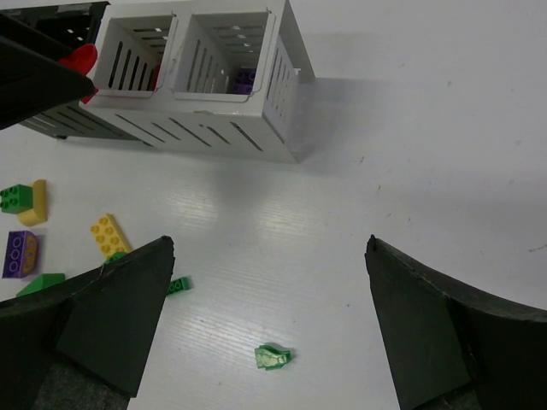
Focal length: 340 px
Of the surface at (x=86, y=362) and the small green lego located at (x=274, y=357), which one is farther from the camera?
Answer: the small green lego located at (x=274, y=357)
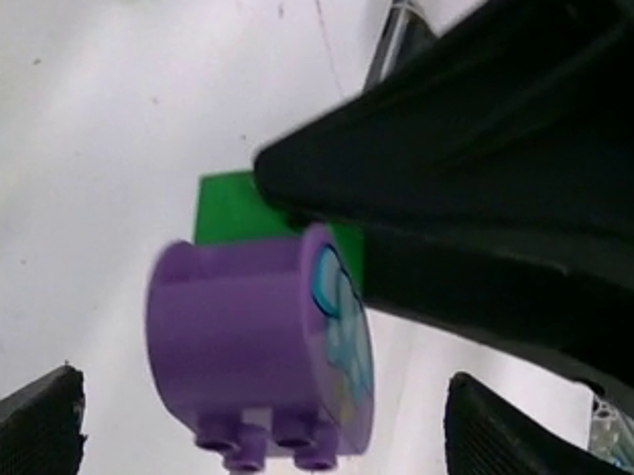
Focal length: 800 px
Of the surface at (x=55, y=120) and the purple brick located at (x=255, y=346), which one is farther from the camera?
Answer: the surface at (x=55, y=120)
